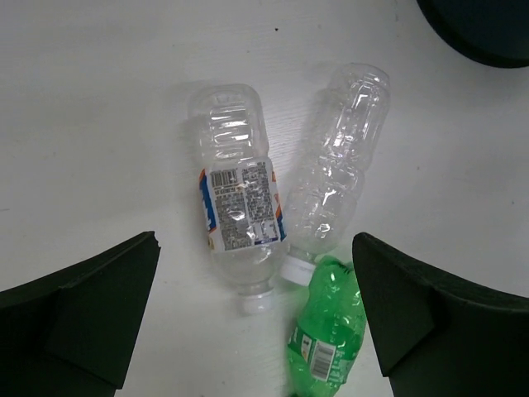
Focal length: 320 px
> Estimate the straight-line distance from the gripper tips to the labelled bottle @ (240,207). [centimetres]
11.3cm
